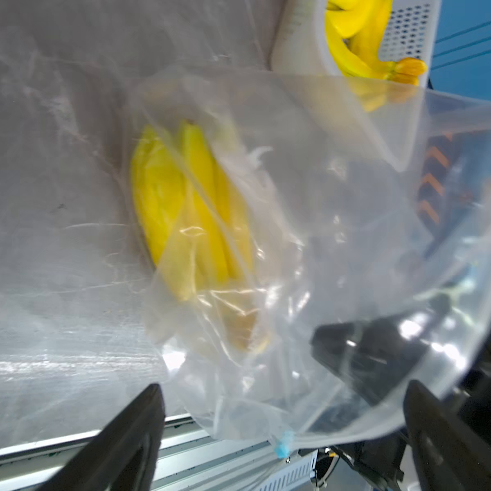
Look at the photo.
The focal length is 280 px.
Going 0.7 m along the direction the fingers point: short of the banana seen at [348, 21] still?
No
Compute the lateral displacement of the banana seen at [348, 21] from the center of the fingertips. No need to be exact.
Right 0.08 m
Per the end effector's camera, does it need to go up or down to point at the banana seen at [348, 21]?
Up
